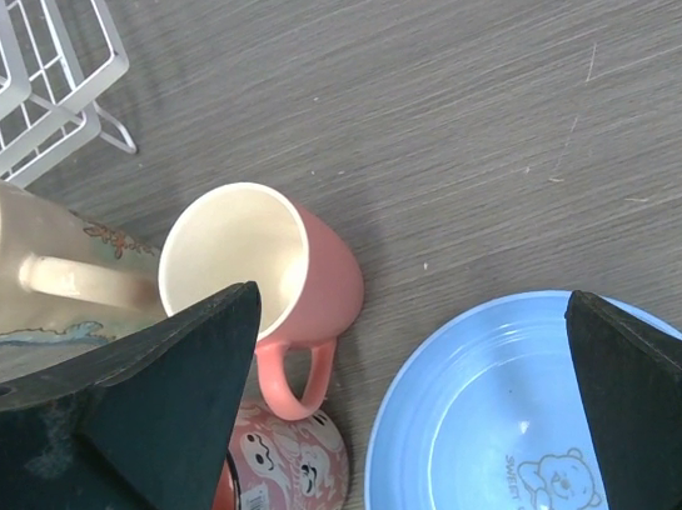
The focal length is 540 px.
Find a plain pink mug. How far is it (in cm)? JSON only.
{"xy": [245, 236], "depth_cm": 30.5}
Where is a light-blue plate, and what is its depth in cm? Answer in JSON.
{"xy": [481, 461], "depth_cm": 29.6}
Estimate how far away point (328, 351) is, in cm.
31.5
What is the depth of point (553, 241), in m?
0.32
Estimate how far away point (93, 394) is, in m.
0.08
